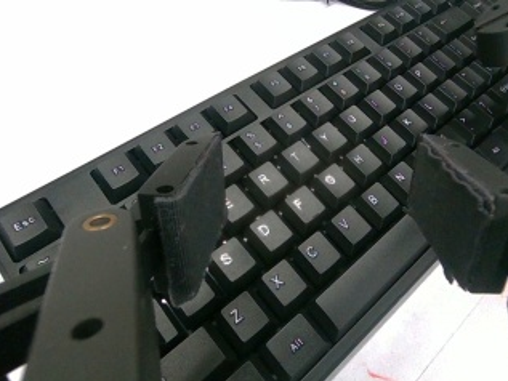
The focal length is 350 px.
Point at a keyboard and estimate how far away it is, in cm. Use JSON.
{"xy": [321, 122], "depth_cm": 17.3}
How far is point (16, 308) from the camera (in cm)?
6.5
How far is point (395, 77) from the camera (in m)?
0.19
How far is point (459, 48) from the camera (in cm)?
21.1
